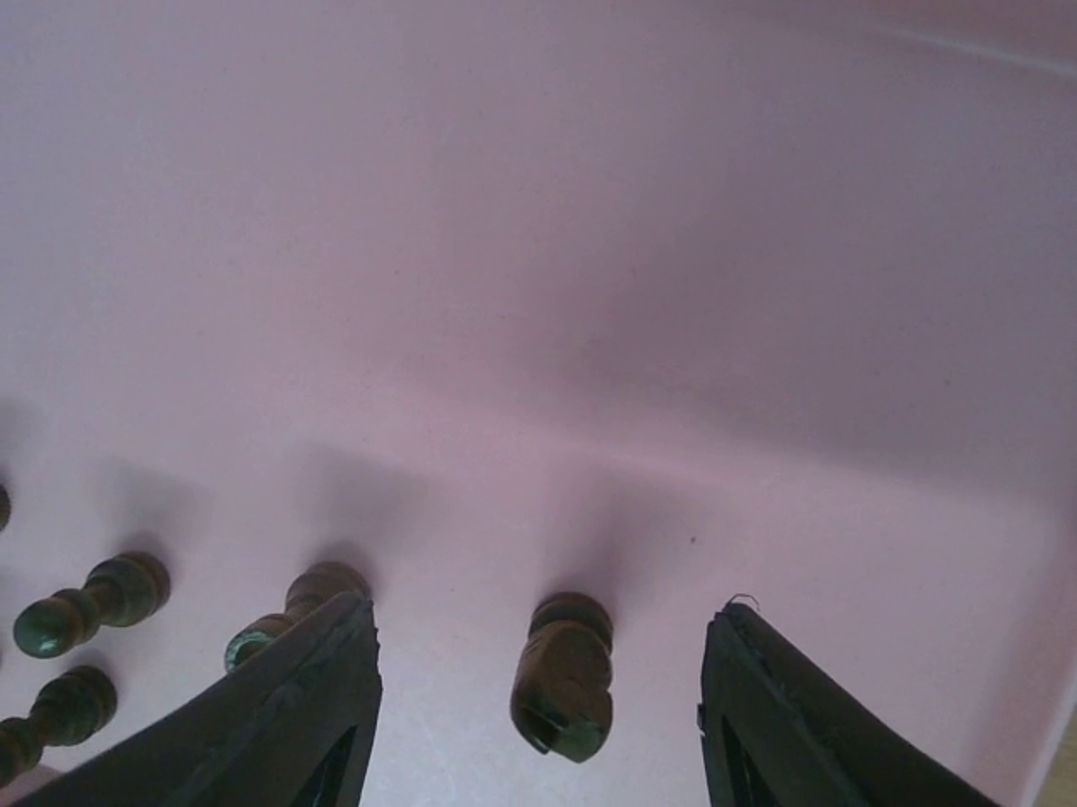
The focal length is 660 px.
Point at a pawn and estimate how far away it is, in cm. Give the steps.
Pixel: (73, 706)
Endpoints: (36, 698), (62, 745)
Apparent size = sqrt((62 - 36)^2 + (745 - 698)^2) = 54 px
Physical size: about 1.2 cm
Depth = focal length * physical size / apparent size = 660 * 1.2 / 54 = 14.7 cm
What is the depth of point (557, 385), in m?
0.131
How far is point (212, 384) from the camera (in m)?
0.140
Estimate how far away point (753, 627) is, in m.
0.081
